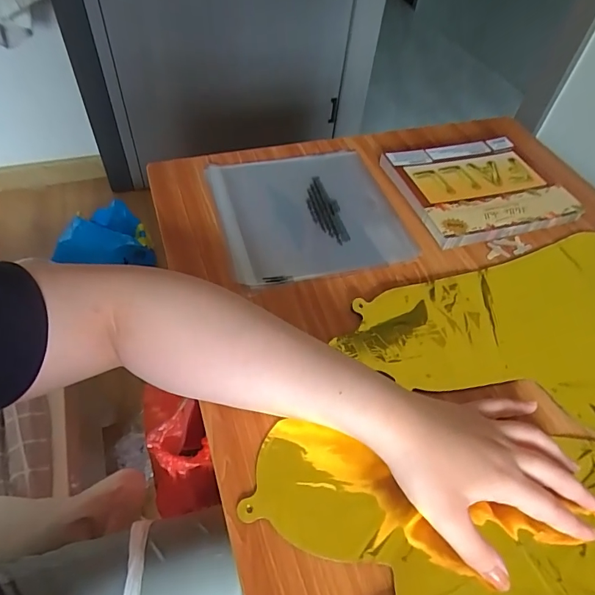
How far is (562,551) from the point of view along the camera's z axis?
11.71 inches

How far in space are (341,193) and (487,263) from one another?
186 millimetres

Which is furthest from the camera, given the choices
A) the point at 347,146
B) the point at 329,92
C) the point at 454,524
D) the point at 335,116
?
the point at 335,116

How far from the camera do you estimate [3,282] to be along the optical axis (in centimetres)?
28.6

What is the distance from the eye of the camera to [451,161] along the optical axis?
1.799 feet

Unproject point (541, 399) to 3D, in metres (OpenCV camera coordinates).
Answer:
(0.208, 0.087, 0.367)

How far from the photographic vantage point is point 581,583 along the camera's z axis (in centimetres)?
28.3

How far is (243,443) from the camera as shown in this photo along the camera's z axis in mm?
329

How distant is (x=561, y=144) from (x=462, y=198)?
1.549ft

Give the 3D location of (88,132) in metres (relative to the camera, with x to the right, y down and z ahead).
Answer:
(-0.722, -0.573, 1.497)

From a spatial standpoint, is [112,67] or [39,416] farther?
[112,67]

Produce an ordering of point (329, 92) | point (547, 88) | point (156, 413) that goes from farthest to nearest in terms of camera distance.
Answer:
point (329, 92)
point (547, 88)
point (156, 413)

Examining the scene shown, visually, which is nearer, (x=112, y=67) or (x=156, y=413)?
(x=156, y=413)

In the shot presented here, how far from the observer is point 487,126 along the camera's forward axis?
2.179ft

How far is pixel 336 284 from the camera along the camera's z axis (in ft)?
1.40

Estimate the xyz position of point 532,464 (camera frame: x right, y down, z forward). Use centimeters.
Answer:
(16.6, 11.8, 30.2)

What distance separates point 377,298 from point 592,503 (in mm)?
228

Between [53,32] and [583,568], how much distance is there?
5.099 feet

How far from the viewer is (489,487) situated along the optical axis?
280mm

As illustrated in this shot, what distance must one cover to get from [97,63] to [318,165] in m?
1.18

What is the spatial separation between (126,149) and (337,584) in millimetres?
1551

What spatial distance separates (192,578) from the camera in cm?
45.7

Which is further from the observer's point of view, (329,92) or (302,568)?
(329,92)
